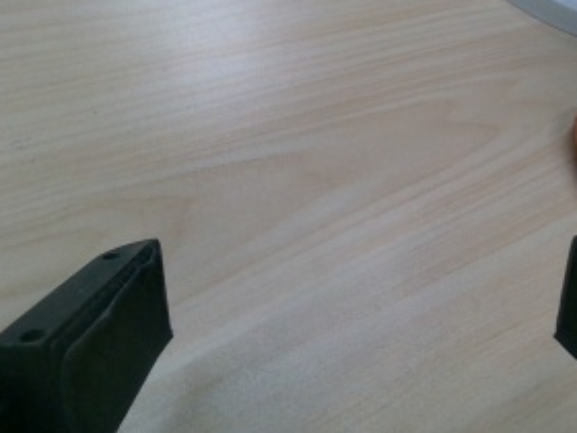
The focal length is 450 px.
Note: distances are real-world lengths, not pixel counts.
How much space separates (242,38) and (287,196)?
0.092m

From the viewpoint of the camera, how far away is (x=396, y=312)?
0.465ft

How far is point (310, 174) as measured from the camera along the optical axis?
0.170m

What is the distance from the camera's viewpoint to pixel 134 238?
0.152m

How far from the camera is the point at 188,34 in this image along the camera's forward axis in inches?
8.30

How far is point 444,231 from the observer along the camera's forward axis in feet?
0.524

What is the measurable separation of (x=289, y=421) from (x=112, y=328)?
0.223 ft

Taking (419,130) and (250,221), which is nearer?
(250,221)

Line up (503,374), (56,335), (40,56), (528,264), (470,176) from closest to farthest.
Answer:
(56,335) → (503,374) → (528,264) → (470,176) → (40,56)

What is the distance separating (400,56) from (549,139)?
77 millimetres

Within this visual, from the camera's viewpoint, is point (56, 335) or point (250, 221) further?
point (250, 221)

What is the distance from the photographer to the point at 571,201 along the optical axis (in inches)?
6.73

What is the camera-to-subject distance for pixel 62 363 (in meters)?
0.063

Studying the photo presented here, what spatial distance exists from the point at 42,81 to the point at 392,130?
14.4 centimetres

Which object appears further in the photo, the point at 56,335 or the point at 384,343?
the point at 384,343

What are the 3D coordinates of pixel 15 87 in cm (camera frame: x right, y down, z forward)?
(-10.8, -5.1, 18.6)

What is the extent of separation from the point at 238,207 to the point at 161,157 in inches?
1.42

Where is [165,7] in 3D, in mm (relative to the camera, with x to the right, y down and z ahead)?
(-58, -100, 220)

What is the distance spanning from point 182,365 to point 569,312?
101 millimetres

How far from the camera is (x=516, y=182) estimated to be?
6.85 inches

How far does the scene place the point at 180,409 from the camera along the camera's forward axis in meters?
0.124

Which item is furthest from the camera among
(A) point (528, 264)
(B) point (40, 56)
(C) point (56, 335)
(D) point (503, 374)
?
(B) point (40, 56)

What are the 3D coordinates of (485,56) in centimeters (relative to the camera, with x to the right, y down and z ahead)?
(9.8, -7.9, 21.7)
